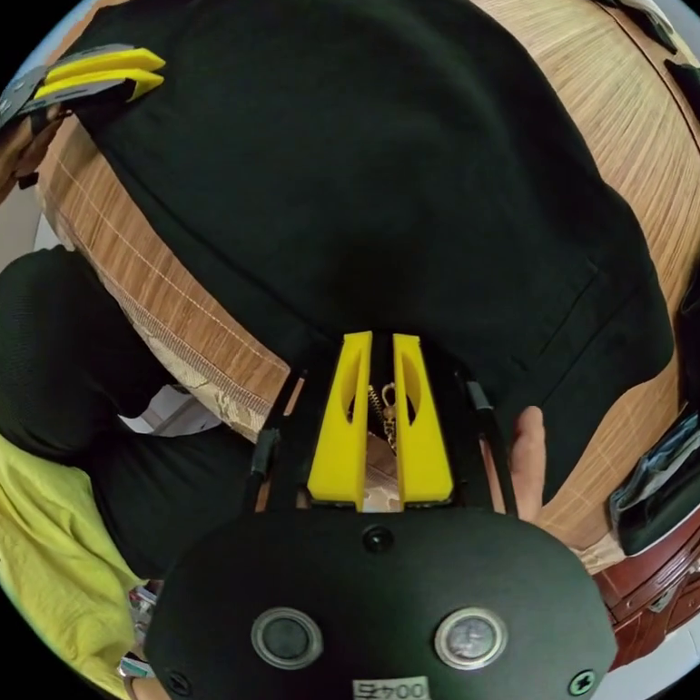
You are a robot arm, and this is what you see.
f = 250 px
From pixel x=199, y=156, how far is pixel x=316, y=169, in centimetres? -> That's roughly 10.4 centimetres.
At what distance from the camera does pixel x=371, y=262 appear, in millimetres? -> Depth: 185 millimetres.
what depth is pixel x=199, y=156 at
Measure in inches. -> Roughly 6.1 inches.
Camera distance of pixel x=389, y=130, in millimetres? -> The depth is 147 millimetres.
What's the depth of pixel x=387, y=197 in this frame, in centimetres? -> 16.7 centimetres, roughly.
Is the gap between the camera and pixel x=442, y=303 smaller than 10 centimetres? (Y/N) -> N
